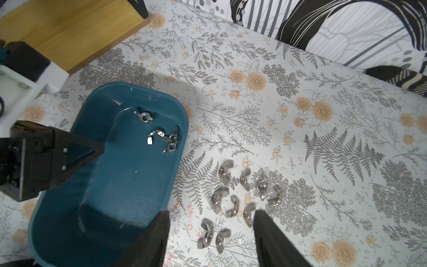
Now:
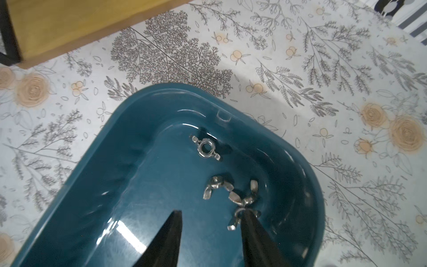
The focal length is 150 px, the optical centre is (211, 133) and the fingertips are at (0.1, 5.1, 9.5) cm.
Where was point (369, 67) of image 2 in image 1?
[230, 52]
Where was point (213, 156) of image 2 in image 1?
[149, 119]
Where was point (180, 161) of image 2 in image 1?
[131, 128]
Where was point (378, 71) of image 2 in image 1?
[235, 52]
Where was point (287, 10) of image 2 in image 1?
[179, 33]
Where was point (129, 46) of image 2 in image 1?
[90, 75]
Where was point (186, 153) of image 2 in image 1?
[134, 123]
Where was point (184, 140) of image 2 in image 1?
[132, 116]
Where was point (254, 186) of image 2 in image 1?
[175, 129]
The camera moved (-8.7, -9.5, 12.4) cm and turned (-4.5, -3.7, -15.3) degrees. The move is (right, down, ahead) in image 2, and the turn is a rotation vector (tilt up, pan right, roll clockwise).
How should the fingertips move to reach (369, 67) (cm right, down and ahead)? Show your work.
Same point in image 1: (230, 52)
Lens distortion: small
Corrected for the turn = (230, 52) rotated by (4.5, 3.7, 15.3) degrees = (265, 45)
Disparity in x = 265 - 369 = -104 px
Pixels from centre = 265 - 211 = 54 px
Depth = (focal length * move right - pixels from centre * move ahead) / disparity = (150 * (-8.7) - 54 * 12.4) / (-104) = (-1305 - 669.6) / (-104) = -1974.6 / (-104) = 19.0 cm
Right of the camera ~ 20.1 cm
Down from the camera ~ -7.8 cm
From the fingertips = (right, down, depth) - fingertips = (20.1, -7.8, 19.0) - (0.1, 5.1, 9.5) = (20.0, -12.9, 9.5) cm
Between the fingers? no
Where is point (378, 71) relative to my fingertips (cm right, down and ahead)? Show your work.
Same point in image 1: (235, 52)
Lens distortion: small
Corrected for the turn = (235, 52) rotated by (4.5, 3.7, 15.3) degrees = (270, 46)
Disparity in x = 270 - 378 = -108 px
Pixels from centre = 270 - 211 = 59 px
Depth = (focal length * move right - pixels from centre * move ahead) / disparity = (150 * (-8.7) - 59 * 12.4) / (-108) = (-1305 - 731.6) / (-108) = -2036.6 / (-108) = 18.9 cm
Right of the camera ~ 21.1 cm
Down from the camera ~ -7.3 cm
From the fingertips = (right, down, depth) - fingertips = (21.1, -7.3, 18.9) - (0.1, 5.1, 9.5) = (21.0, -12.4, 9.4) cm
Between the fingers? no
